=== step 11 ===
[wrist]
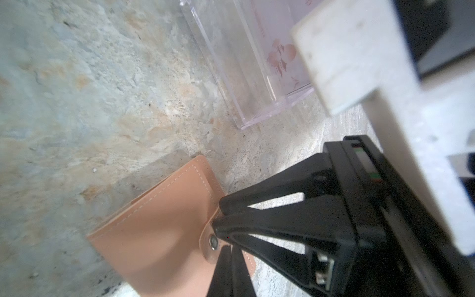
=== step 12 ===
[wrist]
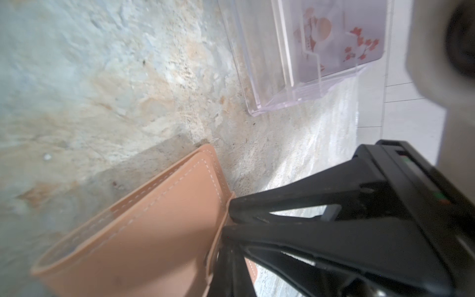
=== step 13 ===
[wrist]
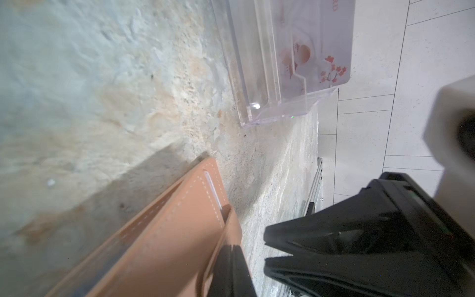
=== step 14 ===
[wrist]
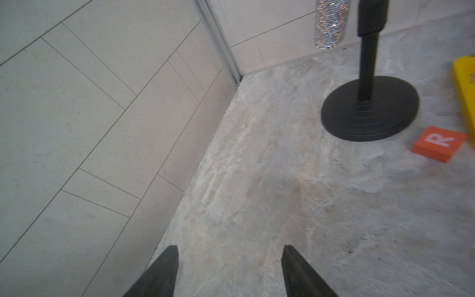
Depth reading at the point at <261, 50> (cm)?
47.4 centimeters
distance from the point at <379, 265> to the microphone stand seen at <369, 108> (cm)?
19.6 centimeters
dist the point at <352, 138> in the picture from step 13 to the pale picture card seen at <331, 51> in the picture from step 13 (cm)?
51.3 centimeters
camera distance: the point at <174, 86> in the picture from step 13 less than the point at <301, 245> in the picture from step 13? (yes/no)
yes
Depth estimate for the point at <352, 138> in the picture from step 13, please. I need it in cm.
53.0 centimeters
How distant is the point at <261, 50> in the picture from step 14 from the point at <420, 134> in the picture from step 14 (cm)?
40.3 centimeters
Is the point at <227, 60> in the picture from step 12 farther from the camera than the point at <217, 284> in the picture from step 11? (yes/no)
yes
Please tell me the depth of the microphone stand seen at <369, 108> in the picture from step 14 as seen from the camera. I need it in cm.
24.6 centimeters
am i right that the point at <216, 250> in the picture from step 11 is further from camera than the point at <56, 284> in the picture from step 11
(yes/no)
yes
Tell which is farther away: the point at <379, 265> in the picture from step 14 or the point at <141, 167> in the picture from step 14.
the point at <141, 167> in the picture from step 14
